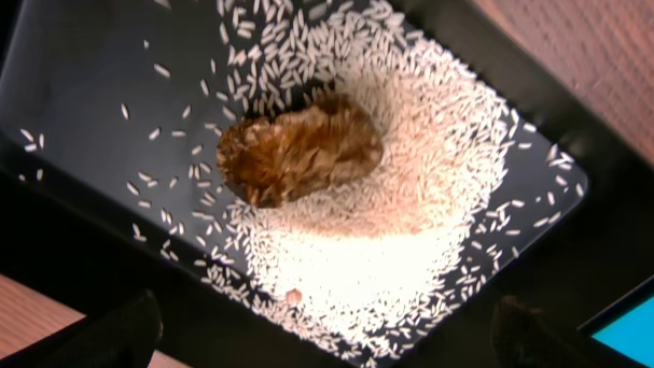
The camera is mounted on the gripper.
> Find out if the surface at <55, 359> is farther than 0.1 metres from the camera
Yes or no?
No
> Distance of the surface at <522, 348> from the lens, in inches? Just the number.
3
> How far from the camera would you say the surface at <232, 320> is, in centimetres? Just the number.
19
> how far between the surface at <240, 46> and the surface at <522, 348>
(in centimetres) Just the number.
14
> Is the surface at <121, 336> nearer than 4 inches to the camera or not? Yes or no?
Yes
